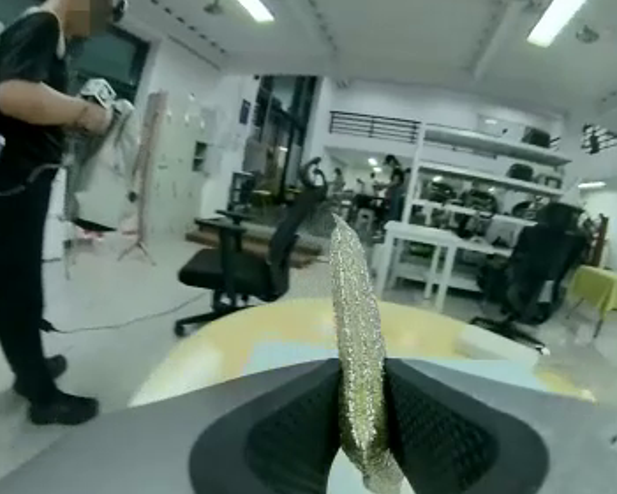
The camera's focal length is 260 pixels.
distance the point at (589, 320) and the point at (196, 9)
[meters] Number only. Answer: 6.80
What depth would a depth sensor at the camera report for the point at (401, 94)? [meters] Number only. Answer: 5.48
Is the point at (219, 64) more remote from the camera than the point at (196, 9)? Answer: yes
